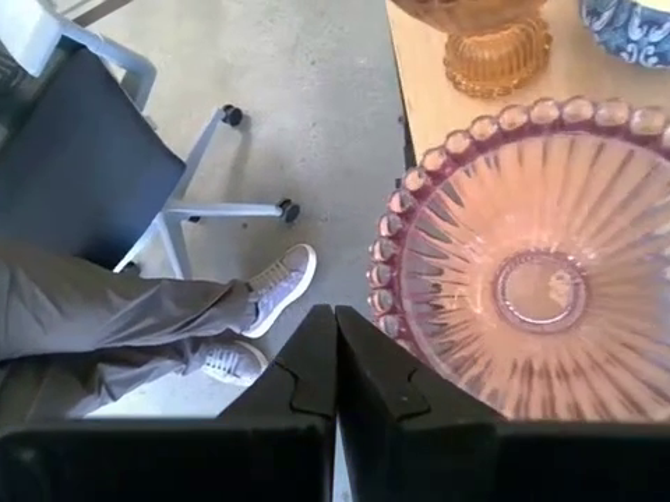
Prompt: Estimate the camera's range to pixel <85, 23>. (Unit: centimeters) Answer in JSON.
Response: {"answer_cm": 185.8}

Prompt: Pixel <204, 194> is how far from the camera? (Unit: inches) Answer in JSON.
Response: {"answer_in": 57.3}

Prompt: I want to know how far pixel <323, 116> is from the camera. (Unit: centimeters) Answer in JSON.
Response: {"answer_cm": 133.2}

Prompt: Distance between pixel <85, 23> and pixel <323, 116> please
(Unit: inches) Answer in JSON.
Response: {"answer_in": 51.6}

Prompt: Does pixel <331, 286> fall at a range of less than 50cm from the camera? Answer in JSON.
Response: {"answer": false}

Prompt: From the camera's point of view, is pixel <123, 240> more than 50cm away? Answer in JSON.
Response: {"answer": true}

